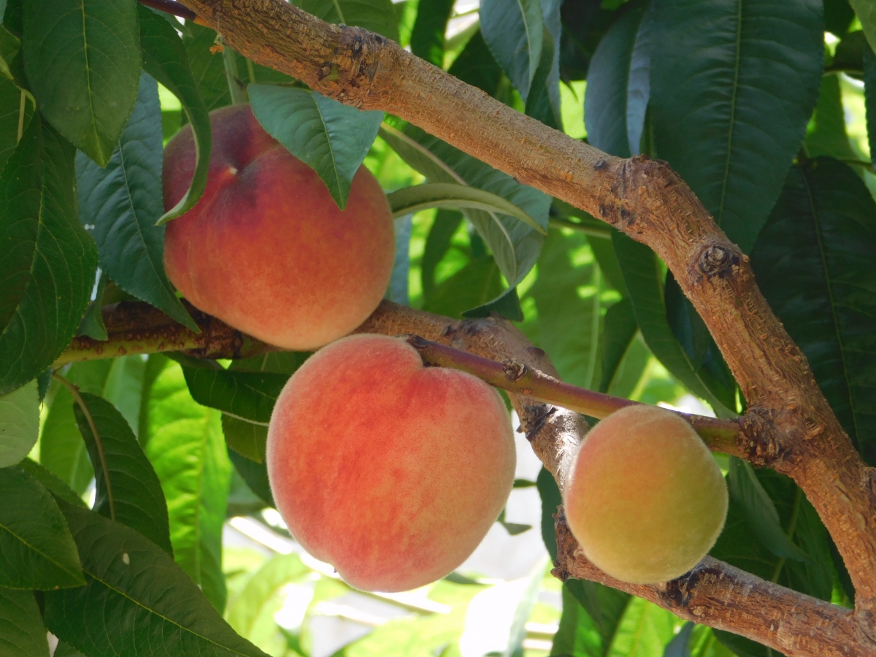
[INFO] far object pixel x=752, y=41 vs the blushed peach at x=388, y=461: Pixel x=752, y=41
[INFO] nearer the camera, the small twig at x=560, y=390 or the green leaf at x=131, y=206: The small twig
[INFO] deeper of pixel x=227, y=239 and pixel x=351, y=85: Pixel x=227, y=239
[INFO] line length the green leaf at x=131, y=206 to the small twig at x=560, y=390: 173 mm
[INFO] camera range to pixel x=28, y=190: 369 mm
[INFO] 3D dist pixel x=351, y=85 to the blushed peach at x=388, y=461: 106 mm
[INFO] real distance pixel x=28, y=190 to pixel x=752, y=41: 250 mm
